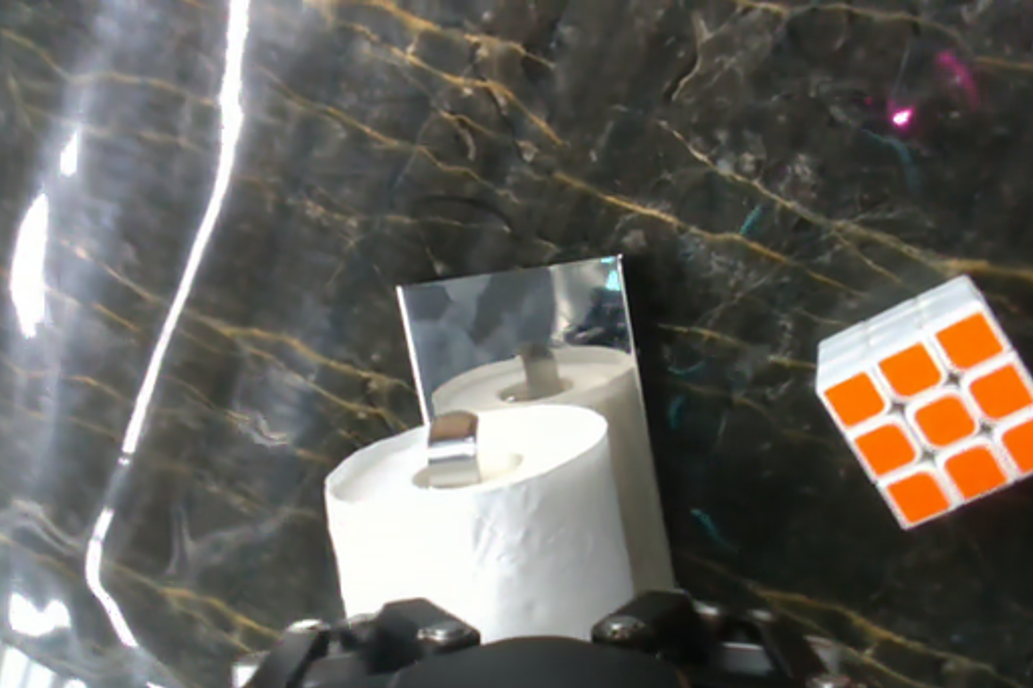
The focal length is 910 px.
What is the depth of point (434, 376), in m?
0.384
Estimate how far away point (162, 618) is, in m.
0.469
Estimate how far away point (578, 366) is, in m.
0.360
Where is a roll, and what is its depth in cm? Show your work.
Location: (501, 547)
Endpoints: (335, 557), (618, 512)
Span in the image = √((618 − 335)² + (557 − 512)²) = 287 px
True span ≈ 9.6 cm
Depth = focal length × true span / span in the image = 910 × 9.6 / 287 = 30.4 cm
